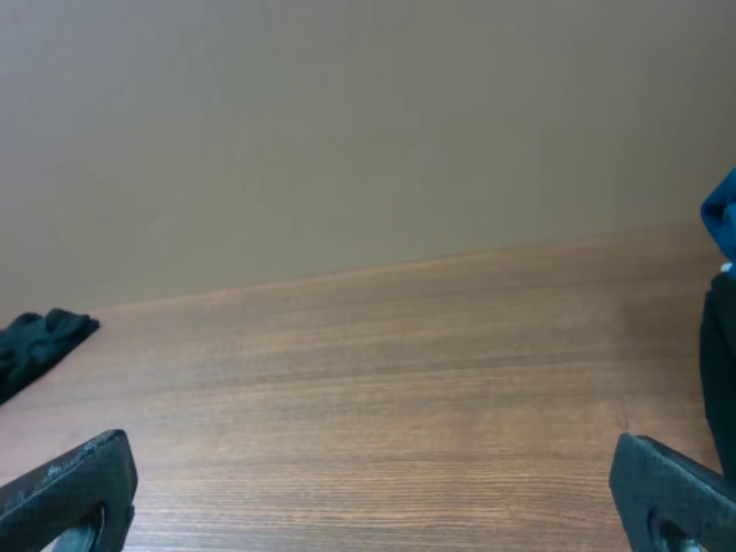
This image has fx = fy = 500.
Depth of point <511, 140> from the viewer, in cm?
54.3 centimeters

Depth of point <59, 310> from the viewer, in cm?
70.2 centimeters

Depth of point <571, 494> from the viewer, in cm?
28.8 centimeters

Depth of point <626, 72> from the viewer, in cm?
48.9 centimeters

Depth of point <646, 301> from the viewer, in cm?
44.2 centimeters

